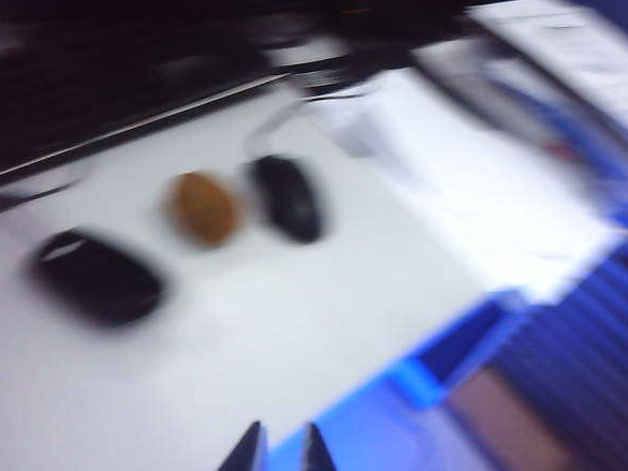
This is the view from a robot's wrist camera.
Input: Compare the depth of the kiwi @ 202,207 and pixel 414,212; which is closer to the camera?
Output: The closer one is the kiwi @ 202,207.
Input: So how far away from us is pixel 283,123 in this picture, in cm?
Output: About 59.5 cm from the camera.
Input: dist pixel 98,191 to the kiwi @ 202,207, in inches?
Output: My estimate is 4.5 in.
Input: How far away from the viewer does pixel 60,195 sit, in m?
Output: Close to 0.444 m.
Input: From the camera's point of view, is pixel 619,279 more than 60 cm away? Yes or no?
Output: Yes.
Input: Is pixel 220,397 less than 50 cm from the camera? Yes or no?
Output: Yes.
